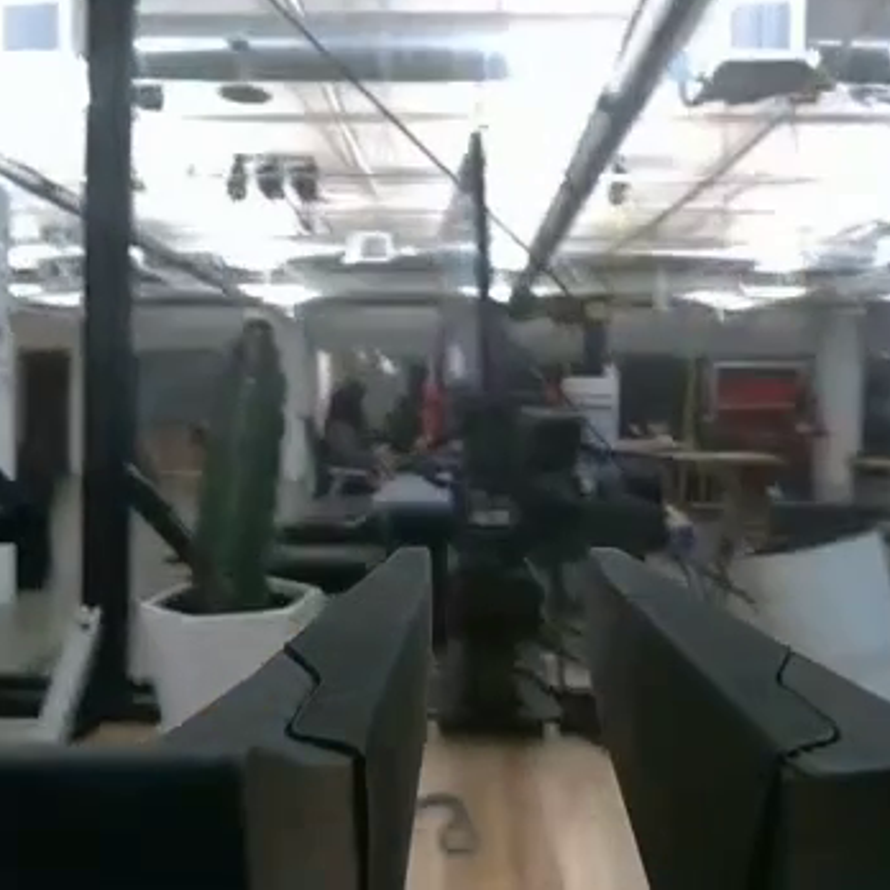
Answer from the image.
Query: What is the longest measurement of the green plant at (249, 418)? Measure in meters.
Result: Around 0.232 m long.
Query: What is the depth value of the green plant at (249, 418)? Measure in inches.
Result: Around 26.0 in.
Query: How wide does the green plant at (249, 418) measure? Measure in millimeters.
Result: roughly 57 mm
